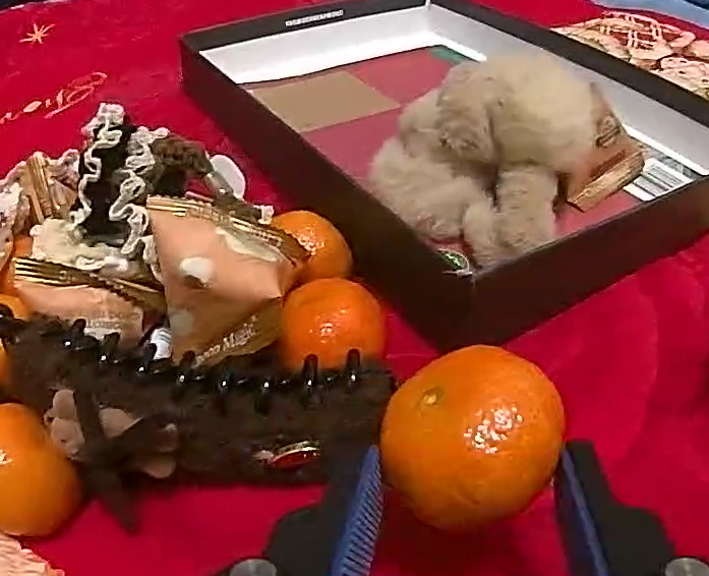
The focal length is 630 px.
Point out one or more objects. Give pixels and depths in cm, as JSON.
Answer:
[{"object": "tangerine", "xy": [472, 437], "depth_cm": 11.0}, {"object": "beige plush toy", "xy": [493, 156], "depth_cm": 23.1}]

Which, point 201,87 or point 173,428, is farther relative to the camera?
point 201,87

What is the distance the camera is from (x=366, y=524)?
10.4 cm

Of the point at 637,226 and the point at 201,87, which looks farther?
the point at 201,87

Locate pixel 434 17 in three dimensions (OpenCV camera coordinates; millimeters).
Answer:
(58, -216, 462)

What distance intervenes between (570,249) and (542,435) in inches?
4.02

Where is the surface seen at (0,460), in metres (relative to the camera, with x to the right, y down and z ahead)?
(-0.104, 0.048, 0.154)

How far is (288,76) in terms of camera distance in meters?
0.398

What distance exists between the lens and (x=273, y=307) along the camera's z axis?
171 mm

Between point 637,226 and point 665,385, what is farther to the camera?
point 637,226

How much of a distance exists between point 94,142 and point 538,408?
176 mm

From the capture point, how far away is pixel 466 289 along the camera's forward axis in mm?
182

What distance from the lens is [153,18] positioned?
0.522m

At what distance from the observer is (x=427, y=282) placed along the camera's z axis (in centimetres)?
20.0

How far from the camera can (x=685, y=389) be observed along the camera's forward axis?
0.630ft

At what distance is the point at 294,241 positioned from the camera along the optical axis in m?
0.214

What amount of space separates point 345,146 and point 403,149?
7.5 centimetres

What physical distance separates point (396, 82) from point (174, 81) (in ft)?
0.546
